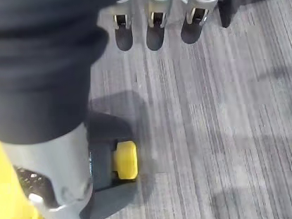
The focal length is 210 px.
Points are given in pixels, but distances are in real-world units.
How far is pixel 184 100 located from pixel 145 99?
140mm

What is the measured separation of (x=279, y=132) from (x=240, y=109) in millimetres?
103

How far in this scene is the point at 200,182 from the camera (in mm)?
620

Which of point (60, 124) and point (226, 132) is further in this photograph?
point (226, 132)

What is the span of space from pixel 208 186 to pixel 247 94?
10.68 inches

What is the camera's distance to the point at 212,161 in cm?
61.4

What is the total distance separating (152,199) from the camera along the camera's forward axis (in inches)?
26.54

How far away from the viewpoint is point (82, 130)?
3.73 inches

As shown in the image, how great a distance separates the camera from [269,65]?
1.928 feet

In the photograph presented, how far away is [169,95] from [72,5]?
663 mm

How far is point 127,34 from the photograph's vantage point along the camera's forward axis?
4.71 inches

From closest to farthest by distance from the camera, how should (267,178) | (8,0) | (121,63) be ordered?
(8,0), (267,178), (121,63)

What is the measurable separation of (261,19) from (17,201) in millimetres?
724

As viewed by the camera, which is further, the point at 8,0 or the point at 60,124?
the point at 60,124

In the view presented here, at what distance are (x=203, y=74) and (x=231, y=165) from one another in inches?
10.69

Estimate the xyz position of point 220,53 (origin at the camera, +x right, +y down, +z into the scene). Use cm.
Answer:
(21.9, -17.0, 64.9)

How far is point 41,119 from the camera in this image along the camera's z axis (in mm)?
59

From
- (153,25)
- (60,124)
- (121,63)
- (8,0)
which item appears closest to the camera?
(8,0)

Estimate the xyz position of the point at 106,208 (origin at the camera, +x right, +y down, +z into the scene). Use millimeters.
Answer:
(-106, 263, 570)

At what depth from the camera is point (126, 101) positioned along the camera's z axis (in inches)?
30.67

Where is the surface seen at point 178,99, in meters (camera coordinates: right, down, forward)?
(0.102, -0.033, 0.685)

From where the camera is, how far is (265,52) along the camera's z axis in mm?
597
